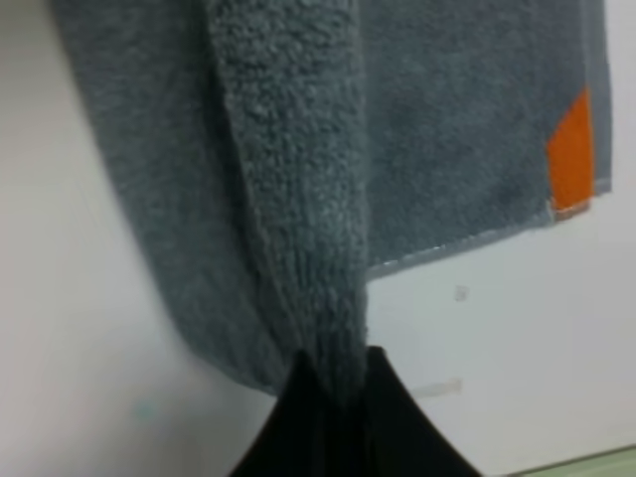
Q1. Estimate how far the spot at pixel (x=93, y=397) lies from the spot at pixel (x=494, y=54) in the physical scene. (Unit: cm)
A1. about 20.7 cm

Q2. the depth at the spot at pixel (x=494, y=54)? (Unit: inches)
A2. about 8.9 in

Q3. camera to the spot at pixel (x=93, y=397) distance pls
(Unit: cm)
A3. about 24.8 cm

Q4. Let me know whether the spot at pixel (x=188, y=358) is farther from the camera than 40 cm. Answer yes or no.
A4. no

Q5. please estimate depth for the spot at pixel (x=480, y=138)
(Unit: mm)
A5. about 235 mm

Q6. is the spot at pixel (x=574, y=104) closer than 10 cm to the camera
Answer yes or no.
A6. no

